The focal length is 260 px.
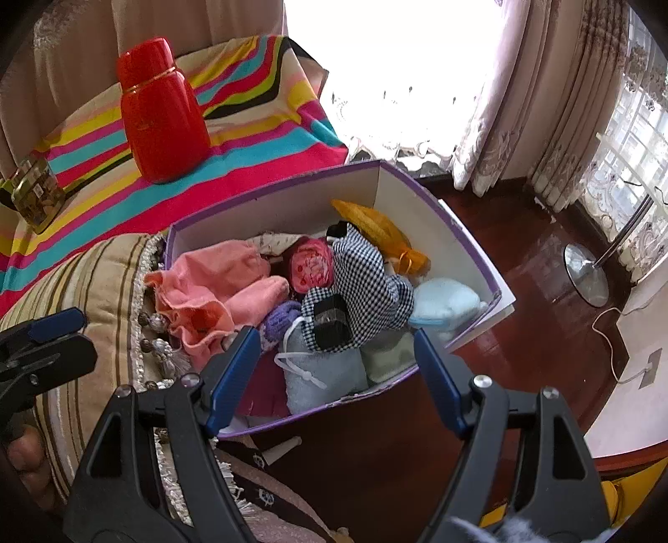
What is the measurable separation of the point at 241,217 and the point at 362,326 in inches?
7.83

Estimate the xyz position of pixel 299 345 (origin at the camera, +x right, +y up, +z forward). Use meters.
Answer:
(-0.035, -0.079, 0.230)

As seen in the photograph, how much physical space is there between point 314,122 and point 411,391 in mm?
802

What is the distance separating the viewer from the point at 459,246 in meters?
0.267

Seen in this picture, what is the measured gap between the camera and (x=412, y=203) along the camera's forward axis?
31.9 centimetres

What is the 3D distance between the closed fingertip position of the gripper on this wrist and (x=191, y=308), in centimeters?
13.4

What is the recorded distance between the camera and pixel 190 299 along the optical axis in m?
0.196

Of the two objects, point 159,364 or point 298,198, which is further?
point 298,198

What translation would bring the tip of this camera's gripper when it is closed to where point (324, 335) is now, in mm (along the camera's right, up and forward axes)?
(-12, -29, 93)

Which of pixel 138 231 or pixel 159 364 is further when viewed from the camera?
pixel 138 231

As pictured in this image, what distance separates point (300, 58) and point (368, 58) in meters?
0.484

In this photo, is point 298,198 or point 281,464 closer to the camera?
point 298,198

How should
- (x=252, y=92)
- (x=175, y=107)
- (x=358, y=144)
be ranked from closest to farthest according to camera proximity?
1. (x=175, y=107)
2. (x=252, y=92)
3. (x=358, y=144)

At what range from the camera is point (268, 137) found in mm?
390

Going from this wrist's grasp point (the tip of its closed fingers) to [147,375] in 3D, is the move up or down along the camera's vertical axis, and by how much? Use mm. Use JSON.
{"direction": "down", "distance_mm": 45}

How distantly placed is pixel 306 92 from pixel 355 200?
0.737 ft

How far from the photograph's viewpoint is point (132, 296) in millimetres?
163

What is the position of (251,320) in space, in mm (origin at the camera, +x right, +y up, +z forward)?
(-77, -53, 218)

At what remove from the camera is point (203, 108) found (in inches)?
19.34

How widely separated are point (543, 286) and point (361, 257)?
1.267 metres

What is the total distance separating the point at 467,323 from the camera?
0.691ft

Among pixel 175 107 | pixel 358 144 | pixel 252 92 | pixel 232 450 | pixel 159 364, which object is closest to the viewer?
pixel 159 364

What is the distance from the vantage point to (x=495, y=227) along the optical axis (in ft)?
3.812

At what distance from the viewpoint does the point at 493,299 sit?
0.729 ft

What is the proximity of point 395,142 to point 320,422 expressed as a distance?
1.101 meters

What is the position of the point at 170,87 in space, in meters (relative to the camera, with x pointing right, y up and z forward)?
(-0.227, 0.237, 0.235)

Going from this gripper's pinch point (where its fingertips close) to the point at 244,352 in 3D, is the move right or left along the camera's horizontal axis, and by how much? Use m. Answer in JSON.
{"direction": "left", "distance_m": 0.039}
